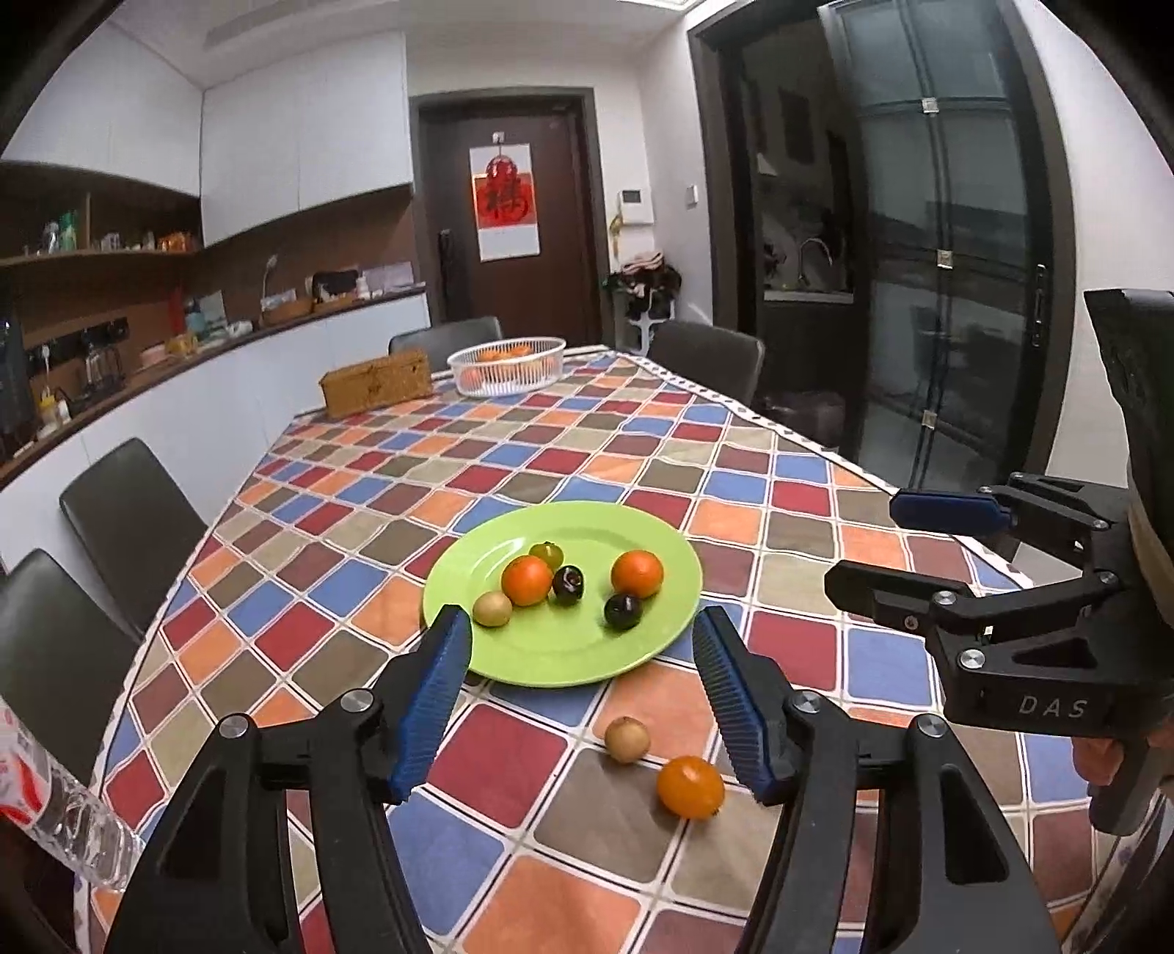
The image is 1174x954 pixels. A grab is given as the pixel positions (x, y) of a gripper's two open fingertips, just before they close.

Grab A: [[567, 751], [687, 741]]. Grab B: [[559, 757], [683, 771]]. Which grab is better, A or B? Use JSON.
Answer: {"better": "A", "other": "slips"}

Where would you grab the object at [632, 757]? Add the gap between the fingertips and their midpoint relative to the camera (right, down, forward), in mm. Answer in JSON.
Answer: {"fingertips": [[588, 748], [666, 745]], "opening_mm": 45, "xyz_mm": [26, 142, 230]}

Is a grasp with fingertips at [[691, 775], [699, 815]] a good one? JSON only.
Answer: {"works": false, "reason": "too_narrow"}

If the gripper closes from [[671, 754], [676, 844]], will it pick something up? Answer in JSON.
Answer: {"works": true}

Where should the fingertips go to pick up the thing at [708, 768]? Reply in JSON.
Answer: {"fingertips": [[684, 750], [707, 843]]}

